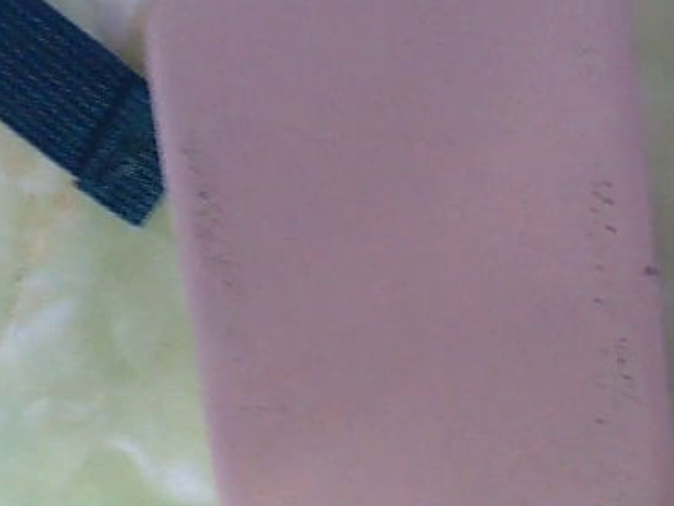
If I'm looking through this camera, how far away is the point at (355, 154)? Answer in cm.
It's about 10.0 cm away.
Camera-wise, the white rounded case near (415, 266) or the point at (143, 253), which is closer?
I don't see any white rounded case in this image.
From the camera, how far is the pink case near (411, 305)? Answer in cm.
Approximately 9.8 cm.
